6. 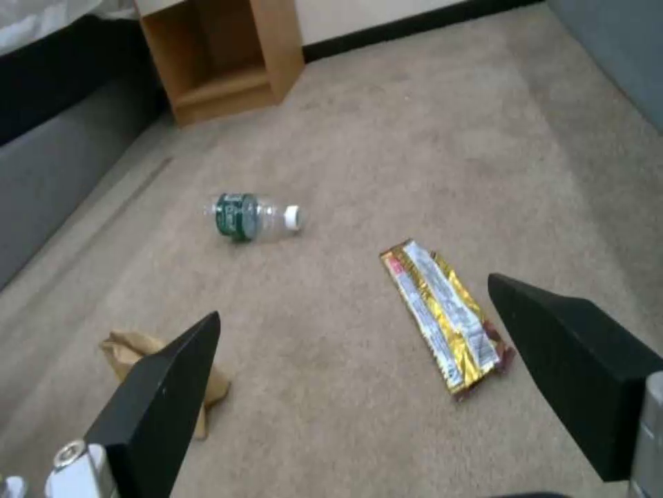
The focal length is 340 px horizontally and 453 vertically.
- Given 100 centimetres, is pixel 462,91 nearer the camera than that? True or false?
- True.
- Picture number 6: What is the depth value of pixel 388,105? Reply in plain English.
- It's about 83.2 centimetres away.
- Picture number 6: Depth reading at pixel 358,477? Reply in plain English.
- Depth: 30.3 centimetres.
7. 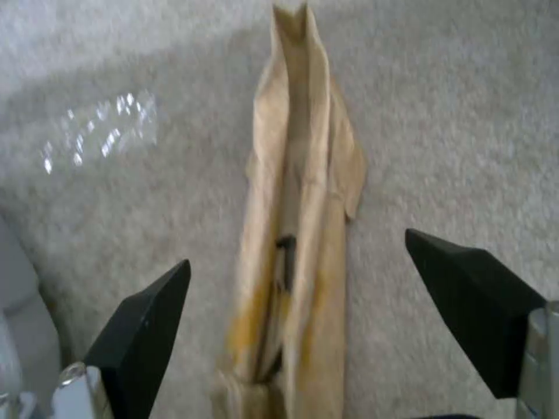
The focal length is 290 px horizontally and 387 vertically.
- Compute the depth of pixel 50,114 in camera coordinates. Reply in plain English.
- I'd estimate 24.5 centimetres.
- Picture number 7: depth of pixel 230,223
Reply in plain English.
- That's 19.2 centimetres.
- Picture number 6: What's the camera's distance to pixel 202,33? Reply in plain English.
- Its depth is about 128.2 centimetres.
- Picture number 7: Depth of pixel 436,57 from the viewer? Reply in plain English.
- It's 21.8 centimetres away.
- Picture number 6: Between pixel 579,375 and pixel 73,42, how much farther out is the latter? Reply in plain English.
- 80.5 centimetres, approximately.
